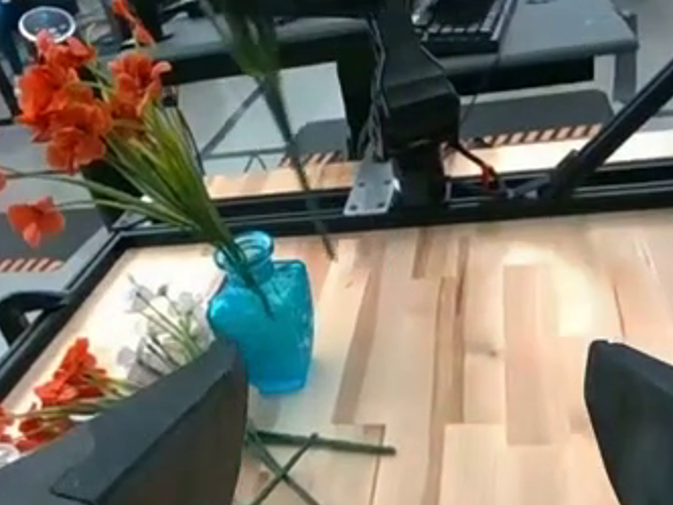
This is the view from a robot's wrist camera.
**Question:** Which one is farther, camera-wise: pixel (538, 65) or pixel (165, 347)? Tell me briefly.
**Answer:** Pixel (538, 65) is deeper.

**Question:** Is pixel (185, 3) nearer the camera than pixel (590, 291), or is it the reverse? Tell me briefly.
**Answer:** Pixel (590, 291), I think.

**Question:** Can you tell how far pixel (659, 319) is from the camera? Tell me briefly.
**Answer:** I'd estimate 51.8 centimetres.

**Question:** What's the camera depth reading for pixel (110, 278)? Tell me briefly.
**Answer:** About 75.7 centimetres from the camera.

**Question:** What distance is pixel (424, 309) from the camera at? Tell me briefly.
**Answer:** 59.4 centimetres from the camera.

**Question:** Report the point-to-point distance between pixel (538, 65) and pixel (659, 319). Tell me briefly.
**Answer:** Roughly 51.9 centimetres in a straight line.

